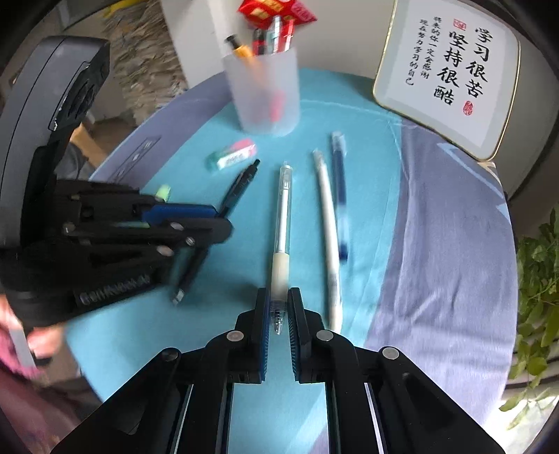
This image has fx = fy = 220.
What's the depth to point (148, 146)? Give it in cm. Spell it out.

Twenty-five centimetres

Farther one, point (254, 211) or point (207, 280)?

Point (254, 211)

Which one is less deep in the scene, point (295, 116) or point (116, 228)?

Point (116, 228)

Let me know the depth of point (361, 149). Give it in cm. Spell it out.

Nineteen centimetres

